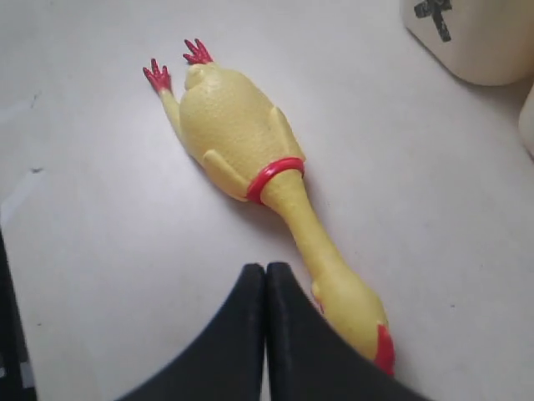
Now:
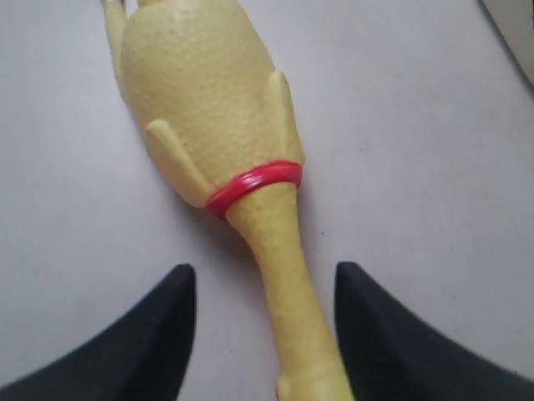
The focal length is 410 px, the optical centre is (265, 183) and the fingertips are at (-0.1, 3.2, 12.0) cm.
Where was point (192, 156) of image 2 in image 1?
[232, 166]
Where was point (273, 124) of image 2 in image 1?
[277, 137]
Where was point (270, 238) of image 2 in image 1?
[289, 202]
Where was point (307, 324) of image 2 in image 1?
[321, 246]
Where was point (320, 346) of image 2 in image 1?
[331, 256]
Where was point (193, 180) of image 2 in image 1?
[236, 180]
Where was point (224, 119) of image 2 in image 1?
[247, 140]
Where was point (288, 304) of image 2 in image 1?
[307, 237]
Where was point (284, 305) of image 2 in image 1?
[305, 238]
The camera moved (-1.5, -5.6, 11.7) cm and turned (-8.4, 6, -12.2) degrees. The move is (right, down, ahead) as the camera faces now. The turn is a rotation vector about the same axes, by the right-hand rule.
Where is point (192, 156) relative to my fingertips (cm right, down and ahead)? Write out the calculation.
Same point in image 1: (232, 166)
Lens distortion: small
Without the rotation = (232, 166) rotated by (8.4, -6, 12.2) degrees = (199, 93)
Shift in y = 93 - 156 = -63 px
Pixels from centre = 93 - 183 = -90 px
Depth = (focal length * move down - pixels from centre * move ahead) / shift = (410 * (-5.6) - (-90) * 11.7) / (-63) = (-2296 - (-1053)) / (-63) = -1243 / (-63) = 19.7 cm
Right of the camera = (x - centre x) * depth / focal length = (192 - 265) * 19.7 / 410 = -3.5 cm
Down from the camera = (y - centre y) * depth / focal length = (156 - 183) * 19.7 / 410 = -1.3 cm
From the fingertips = (right, down, depth) - fingertips = (-3.5, -1.3, 19.7) - (-0.1, 3.2, 12.0) = (-3.4, -4.5, 7.7) cm
Between the fingers? no
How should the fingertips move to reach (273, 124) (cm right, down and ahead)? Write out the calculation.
Same point in image 1: (277, 137)
Lens distortion: small
Without the rotation = (277, 137) rotated by (8.4, -6, 12.2) degrees = (250, 74)
Shift in y = 74 - 124 = -50 px
Pixels from centre = 74 - 183 = -109 px
Depth = (focal length * move down - pixels from centre * move ahead) / shift = (410 * (-5.6) - (-109) * 11.7) / (-50) = (-2296 - (-1275.3)) / (-50) = -1020.7 / (-50) = 20.4 cm
Right of the camera = (x - centre x) * depth / focal length = (273 - 265) * 20.4 / 410 = 0.4 cm
Down from the camera = (y - centre y) * depth / focal length = (124 - 183) * 20.4 / 410 = -2.9 cm
From the fingertips = (right, down, depth) - fingertips = (0.4, -2.9, 20.4) - (-0.1, 3.2, 12.0) = (0.5, -6.1, 8.4) cm
Between the fingers? no
